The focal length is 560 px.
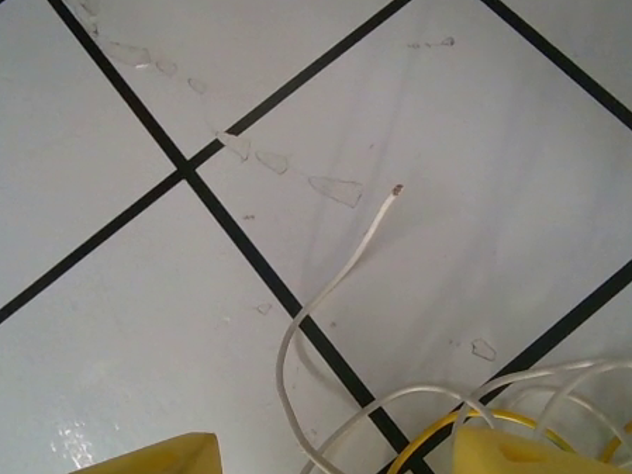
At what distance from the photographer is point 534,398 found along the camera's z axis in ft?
0.426

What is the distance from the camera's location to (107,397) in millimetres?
147

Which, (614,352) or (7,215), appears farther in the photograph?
(7,215)

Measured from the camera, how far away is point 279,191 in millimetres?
157

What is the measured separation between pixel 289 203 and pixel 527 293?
6.7 cm

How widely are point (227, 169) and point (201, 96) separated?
26 mm

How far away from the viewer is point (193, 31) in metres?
0.178

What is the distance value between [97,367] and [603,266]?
0.134 meters

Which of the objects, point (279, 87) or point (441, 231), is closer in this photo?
point (441, 231)

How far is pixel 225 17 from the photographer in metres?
0.177

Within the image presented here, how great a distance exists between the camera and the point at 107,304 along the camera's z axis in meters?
0.155

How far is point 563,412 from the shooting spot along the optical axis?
0.128 m

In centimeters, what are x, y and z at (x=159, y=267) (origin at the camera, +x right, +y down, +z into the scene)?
(-4.4, 0.9, 15.6)

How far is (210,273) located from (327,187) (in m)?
0.040

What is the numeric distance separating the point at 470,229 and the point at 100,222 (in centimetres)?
10.5

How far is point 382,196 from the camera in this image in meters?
0.151

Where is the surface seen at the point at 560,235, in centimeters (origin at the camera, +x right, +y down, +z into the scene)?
(6.2, 0.0, 14.0)

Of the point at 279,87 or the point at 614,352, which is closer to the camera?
the point at 614,352

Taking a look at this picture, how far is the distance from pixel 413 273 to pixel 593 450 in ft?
0.192

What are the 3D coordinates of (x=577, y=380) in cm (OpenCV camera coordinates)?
(6.2, 3.4, 13.0)

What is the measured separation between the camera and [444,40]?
0.162 metres
